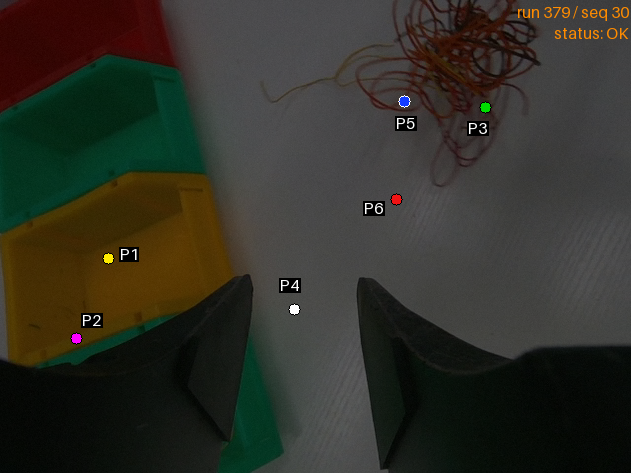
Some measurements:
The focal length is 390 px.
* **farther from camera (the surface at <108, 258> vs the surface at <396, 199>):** surface at <108, 258>
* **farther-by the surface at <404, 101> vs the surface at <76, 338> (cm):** 5.3
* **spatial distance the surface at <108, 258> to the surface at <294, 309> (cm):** 20.2
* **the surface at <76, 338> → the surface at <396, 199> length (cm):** 27.4
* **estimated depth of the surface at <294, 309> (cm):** 33.1
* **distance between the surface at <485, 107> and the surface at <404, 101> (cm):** 6.8
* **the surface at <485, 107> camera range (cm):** 32.1
